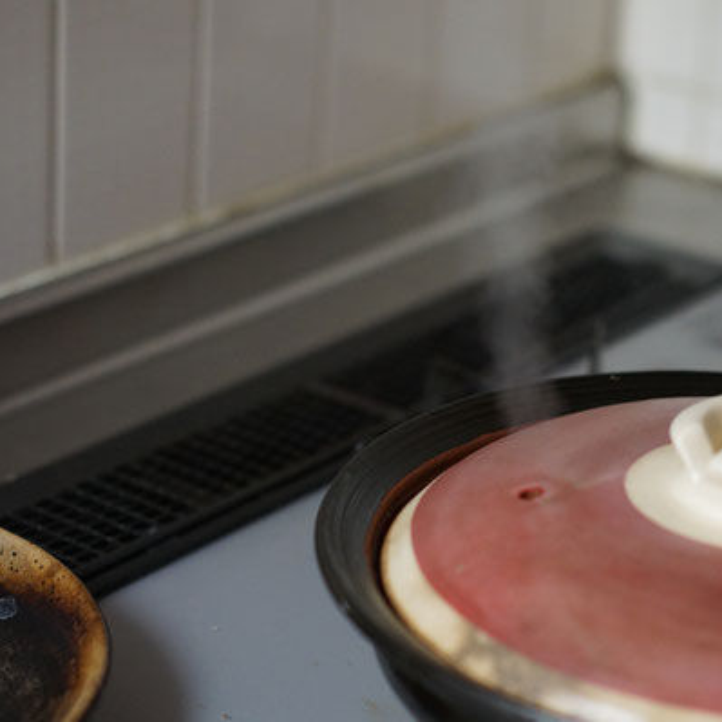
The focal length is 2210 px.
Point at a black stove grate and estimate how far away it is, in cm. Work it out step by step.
Position in the image: (189, 480)
Edge pixels: (19, 534), (373, 415)
Span in the image = sqrt((373 - 19)^2 + (534 - 415)^2) = 373 px
Real span: about 16.2 cm
Depth = focal length * real span / span in the image = 2210 * 16.2 / 373 = 96.0 cm
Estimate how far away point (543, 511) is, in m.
0.76
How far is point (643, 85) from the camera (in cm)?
133.3
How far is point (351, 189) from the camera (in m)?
1.14
